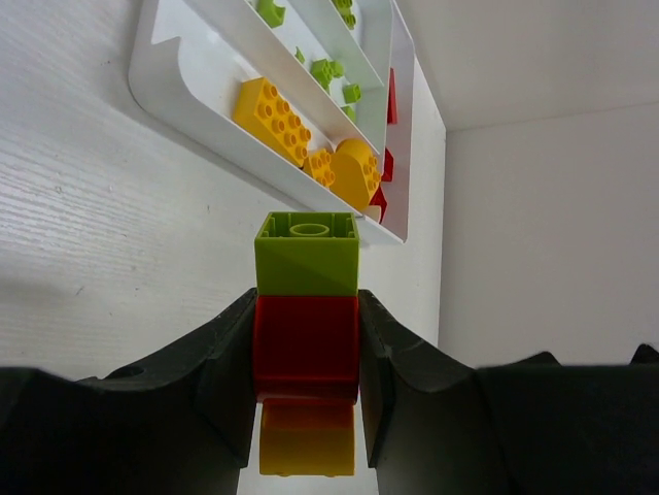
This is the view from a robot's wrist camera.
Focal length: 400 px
the depth move for the lime green brick seen at (307, 252) to reach the yellow brick seen at (262, 112), relative to the camera, is farther
the depth move for the tiny green lego seen at (351, 92) to reach the yellow brick seen at (262, 112), relative to the camera, is closer
Relative to the tiny green lego seen at (351, 92), the white tray seen at (198, 48) is on the left in the image.
Since the white tray seen at (198, 48) won't move, the lime green brick seen at (307, 252) must go to the left in the image to meet it.
Vertical direction in the photo, the lime green brick seen at (307, 252) to the yellow brick seen at (262, 112): up.
